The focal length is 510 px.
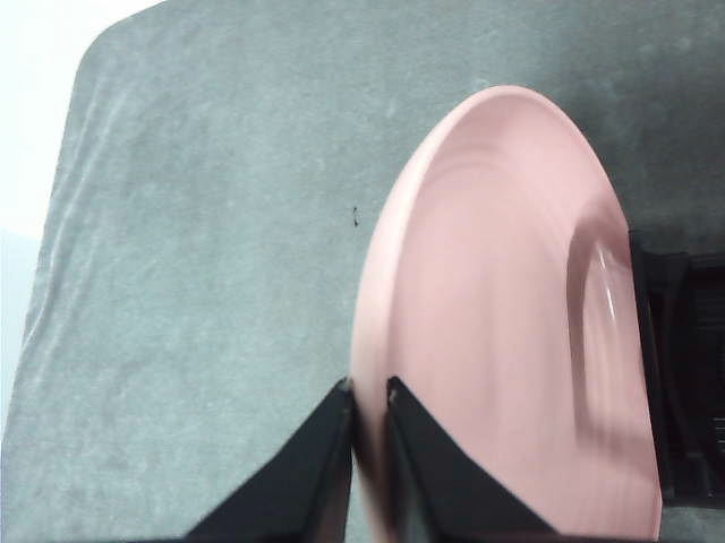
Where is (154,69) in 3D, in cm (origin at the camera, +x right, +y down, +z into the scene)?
(-22.3, -20.9, 53.2)

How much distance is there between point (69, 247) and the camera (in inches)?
20.12

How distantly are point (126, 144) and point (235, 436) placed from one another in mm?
325

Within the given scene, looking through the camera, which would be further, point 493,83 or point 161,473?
point 161,473

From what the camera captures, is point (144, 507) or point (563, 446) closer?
point (563, 446)

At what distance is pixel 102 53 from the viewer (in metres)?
0.59

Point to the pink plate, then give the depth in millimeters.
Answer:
(510, 316), 215 millimeters

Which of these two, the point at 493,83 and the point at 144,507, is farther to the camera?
the point at 144,507

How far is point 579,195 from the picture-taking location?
240mm

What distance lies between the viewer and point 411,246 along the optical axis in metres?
0.18

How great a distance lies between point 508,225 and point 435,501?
16.0 cm

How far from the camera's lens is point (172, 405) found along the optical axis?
39.6 centimetres

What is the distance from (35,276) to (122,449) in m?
0.23

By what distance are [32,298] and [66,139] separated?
0.18m

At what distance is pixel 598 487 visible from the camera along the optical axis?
225 millimetres

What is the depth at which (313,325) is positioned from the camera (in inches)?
14.21

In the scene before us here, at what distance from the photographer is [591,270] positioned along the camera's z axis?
0.25 meters

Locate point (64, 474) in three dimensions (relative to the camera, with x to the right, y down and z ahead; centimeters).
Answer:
(-25.4, 16.8, 42.7)
